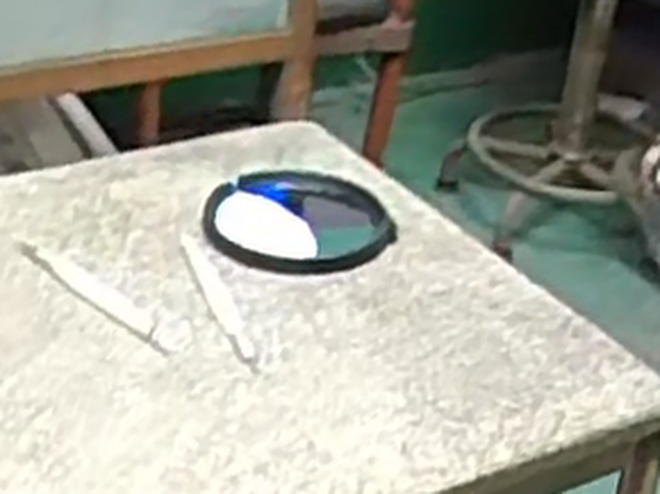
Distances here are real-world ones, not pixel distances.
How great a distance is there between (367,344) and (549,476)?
129mm

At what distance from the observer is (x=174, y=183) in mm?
974

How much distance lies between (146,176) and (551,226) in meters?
1.22

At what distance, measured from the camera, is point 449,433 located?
0.74 m

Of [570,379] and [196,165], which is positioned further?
[196,165]

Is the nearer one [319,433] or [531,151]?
[319,433]

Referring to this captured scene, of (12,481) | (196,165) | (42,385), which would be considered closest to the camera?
(12,481)

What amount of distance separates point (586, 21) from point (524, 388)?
137.6cm

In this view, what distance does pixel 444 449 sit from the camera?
73.1cm

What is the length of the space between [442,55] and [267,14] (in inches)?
67.82

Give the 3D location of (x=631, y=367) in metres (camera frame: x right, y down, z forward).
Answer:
(0.175, 0.070, 0.813)

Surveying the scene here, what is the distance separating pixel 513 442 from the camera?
0.74 m

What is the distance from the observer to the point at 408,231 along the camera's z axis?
3.100 ft

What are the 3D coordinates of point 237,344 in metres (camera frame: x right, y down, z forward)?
(-0.053, 0.056, 0.798)

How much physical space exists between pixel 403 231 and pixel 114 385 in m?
0.27

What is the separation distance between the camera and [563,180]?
2.08 m

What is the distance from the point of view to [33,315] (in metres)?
0.80

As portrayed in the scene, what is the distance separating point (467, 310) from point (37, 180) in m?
0.31

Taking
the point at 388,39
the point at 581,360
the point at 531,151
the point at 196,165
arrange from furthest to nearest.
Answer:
the point at 531,151, the point at 388,39, the point at 196,165, the point at 581,360

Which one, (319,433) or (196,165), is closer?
(319,433)

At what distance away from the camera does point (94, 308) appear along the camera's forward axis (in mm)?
813

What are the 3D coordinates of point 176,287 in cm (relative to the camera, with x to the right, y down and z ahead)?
(-9.3, 2.5, 84.0)

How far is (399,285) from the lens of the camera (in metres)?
0.88
